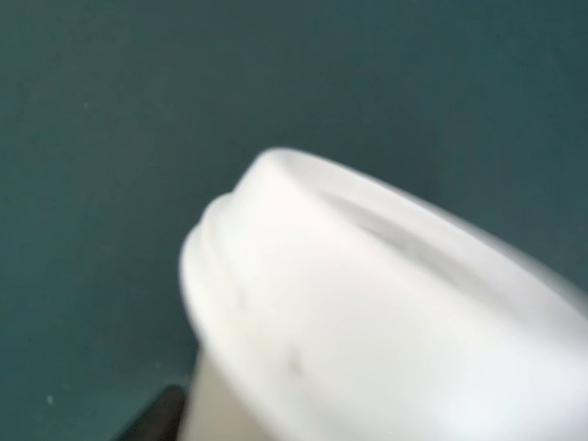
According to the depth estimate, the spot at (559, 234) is 102 millimetres from the camera.
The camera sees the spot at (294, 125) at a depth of 107 millimetres.
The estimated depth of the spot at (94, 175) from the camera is 112 millimetres.
